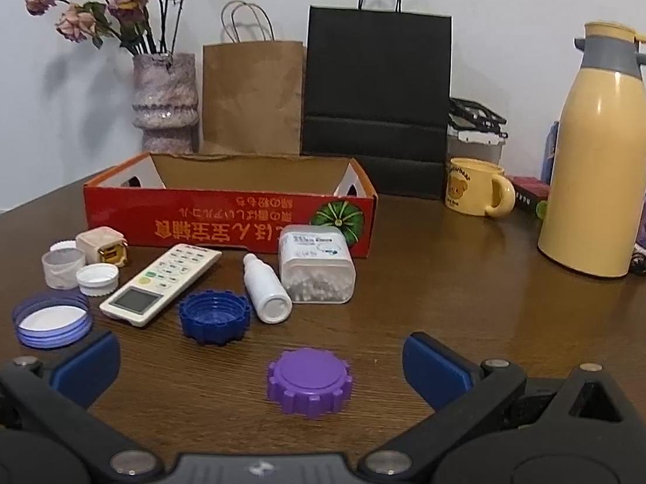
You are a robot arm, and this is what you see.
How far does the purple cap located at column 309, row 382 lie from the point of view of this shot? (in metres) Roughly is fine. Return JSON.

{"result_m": 0.25}

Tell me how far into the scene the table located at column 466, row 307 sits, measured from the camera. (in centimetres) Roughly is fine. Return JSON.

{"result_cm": 37}

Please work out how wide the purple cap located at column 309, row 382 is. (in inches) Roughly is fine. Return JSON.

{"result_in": 2}

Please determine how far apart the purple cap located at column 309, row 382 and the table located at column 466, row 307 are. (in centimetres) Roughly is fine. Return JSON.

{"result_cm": 20}

